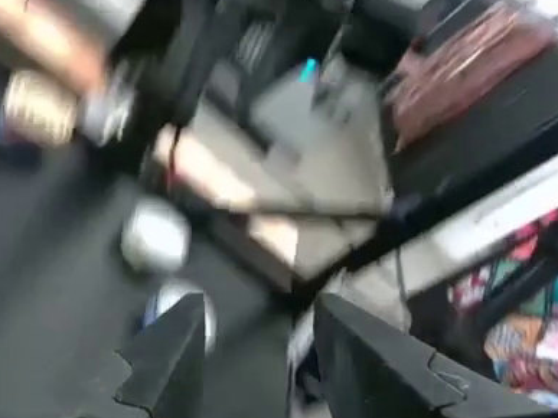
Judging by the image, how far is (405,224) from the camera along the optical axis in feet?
2.156

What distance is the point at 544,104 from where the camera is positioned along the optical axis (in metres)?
3.815

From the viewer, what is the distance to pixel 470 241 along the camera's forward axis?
4.057 m

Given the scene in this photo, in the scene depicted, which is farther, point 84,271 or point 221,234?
point 221,234

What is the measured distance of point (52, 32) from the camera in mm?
685

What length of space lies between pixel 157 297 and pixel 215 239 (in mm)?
175

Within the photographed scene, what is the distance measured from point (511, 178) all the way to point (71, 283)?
0.525 meters

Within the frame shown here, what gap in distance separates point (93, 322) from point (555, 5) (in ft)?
15.869

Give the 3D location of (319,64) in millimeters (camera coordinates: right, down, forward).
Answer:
(25, -96, 322)

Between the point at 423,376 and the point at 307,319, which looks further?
the point at 307,319

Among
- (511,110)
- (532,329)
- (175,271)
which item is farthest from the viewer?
(511,110)

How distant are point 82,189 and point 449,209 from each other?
466 millimetres

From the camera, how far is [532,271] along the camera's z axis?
2.720 m

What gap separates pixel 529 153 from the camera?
0.584 meters

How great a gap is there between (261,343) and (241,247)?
0.152 m

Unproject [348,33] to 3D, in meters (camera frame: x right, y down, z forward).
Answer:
(0.041, -0.108, 0.301)

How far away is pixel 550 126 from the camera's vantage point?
0.574m

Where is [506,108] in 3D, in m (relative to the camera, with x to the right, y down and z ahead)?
(1.782, -0.788, 3.985)

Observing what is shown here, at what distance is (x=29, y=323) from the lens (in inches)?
16.04

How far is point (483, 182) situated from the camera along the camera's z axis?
60.8 cm

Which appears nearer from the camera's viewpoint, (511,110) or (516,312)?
(516,312)

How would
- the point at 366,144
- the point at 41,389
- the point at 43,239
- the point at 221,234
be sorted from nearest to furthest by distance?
the point at 41,389, the point at 43,239, the point at 221,234, the point at 366,144

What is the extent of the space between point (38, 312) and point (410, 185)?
13.200ft
